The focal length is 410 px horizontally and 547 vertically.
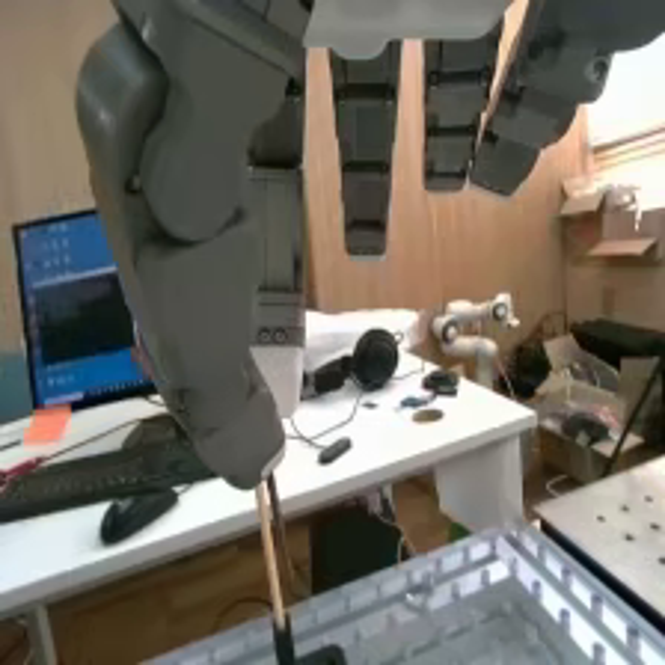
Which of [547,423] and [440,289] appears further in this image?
[440,289]

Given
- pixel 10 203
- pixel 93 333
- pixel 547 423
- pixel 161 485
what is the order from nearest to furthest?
pixel 161 485, pixel 93 333, pixel 547 423, pixel 10 203

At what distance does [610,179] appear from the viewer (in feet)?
9.45

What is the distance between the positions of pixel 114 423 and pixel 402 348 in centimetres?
76.8

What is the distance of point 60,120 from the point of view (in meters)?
2.23

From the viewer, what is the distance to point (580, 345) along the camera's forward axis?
2.34 metres

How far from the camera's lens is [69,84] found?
222.4cm

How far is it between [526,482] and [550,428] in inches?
8.99

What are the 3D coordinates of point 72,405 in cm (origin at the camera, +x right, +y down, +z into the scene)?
(-57.5, 12.2, 87.8)

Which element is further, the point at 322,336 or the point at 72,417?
the point at 72,417

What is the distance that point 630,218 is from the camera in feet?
8.81

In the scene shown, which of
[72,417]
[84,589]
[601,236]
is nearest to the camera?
[84,589]

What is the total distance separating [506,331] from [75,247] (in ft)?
8.85

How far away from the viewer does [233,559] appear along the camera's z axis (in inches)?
71.98

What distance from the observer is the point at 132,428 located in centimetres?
97.8

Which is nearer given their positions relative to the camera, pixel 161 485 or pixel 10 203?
pixel 161 485

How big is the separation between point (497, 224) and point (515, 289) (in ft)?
1.24

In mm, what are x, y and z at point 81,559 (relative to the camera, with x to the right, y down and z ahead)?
(-342, 231, 539)

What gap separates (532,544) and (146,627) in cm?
169.0

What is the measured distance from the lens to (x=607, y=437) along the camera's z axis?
68.27 inches

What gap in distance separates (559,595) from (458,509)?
1.462ft

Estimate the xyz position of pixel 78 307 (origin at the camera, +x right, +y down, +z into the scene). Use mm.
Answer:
(-565, -39, 882)

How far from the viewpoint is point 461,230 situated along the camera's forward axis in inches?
106.56
